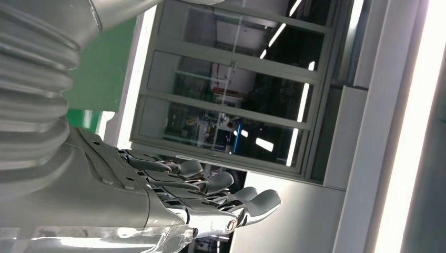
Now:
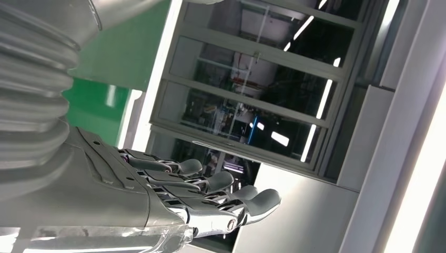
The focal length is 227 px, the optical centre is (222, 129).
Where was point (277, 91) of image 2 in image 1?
[257, 99]
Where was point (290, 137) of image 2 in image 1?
[274, 142]
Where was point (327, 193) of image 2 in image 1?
[315, 195]
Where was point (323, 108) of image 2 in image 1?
[303, 111]
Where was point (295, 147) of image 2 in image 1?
[280, 152]
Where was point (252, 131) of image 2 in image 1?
[236, 139]
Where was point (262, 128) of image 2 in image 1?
[246, 136]
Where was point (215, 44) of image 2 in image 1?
[192, 56]
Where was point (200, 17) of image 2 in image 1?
[174, 30]
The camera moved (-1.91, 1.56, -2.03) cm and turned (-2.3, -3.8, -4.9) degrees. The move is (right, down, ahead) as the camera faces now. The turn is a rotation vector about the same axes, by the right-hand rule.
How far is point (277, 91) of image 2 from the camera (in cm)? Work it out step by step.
Same point in image 1: (257, 99)
Lens distortion: small
Without the rotation = (257, 99) rotated by (2.3, 3.8, 4.9) degrees = (276, 93)
Shift in y = 93 - 91 = 2 px, too small to triangulate
Depth ~ 230.6 cm
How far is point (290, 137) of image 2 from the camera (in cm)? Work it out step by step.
Same point in image 1: (274, 142)
Lens distortion: small
Without the rotation = (274, 142) rotated by (2.3, 3.8, 4.9) degrees = (289, 138)
Shift in x = 289 - 290 = -1 px, too small to triangulate
Depth ~ 231.2 cm
